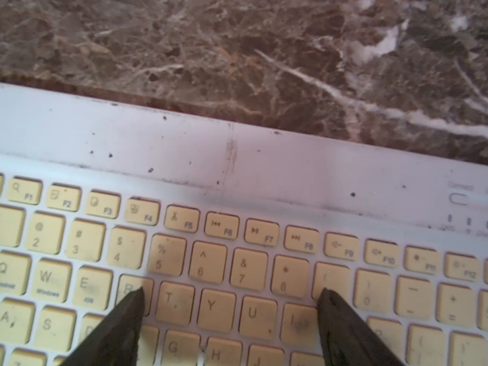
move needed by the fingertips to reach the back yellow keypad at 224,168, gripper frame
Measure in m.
left 0.003 meters, up 0.041 meters, forward 0.029 meters
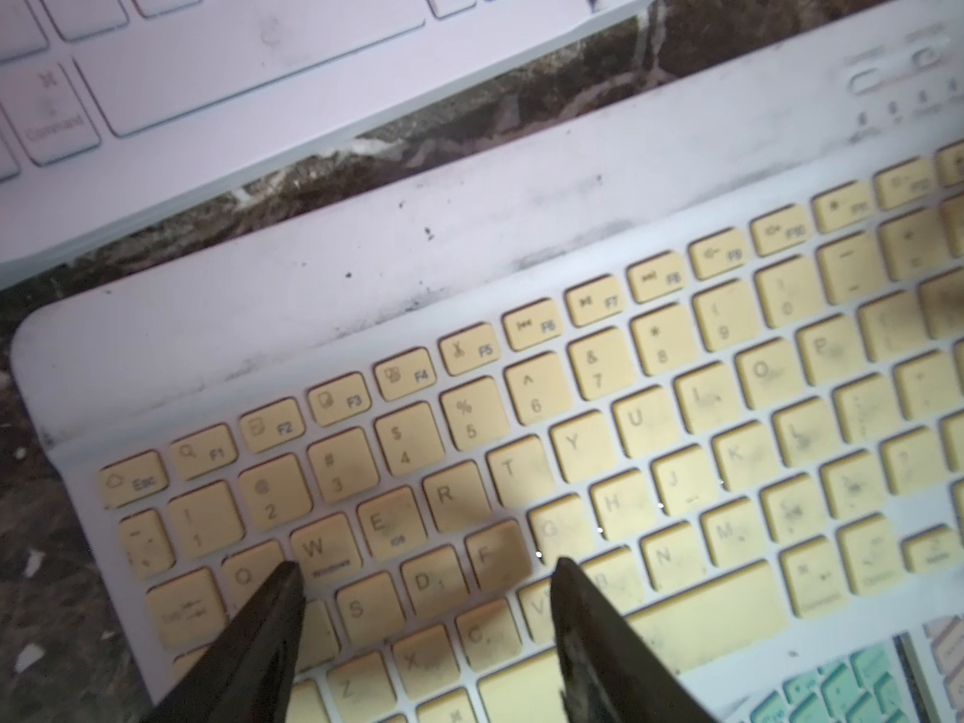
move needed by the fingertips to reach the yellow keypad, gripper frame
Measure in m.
right 0.060 meters, up 0.031 meters, forward 0.021 meters
